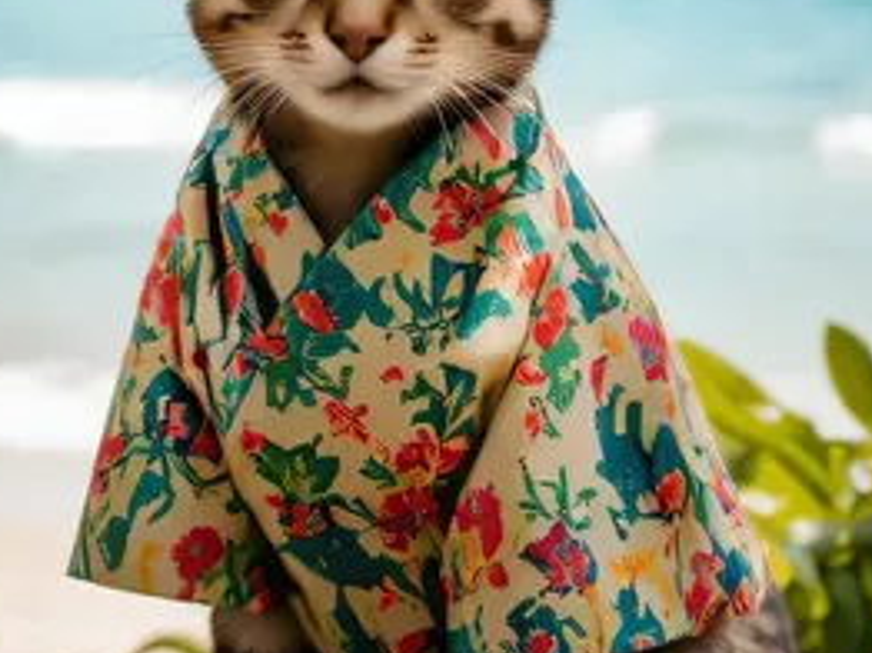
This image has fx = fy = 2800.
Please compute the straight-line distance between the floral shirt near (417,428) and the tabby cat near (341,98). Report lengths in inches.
3.2 in
